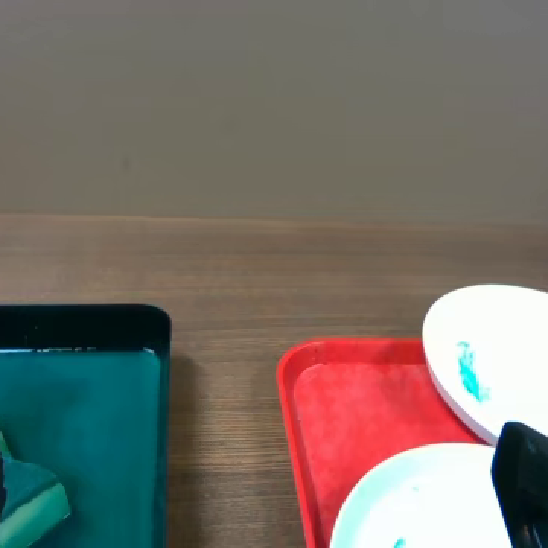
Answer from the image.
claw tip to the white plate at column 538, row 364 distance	0.374 meters
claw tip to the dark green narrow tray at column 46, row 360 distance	0.304 meters
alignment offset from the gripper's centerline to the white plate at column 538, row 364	0.229 meters right, then 0.161 meters down
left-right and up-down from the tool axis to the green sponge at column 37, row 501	0.102 meters left, then 0.131 meters down
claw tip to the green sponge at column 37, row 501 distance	0.191 meters
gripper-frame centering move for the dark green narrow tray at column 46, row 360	0.148 meters left, then 0.141 meters down
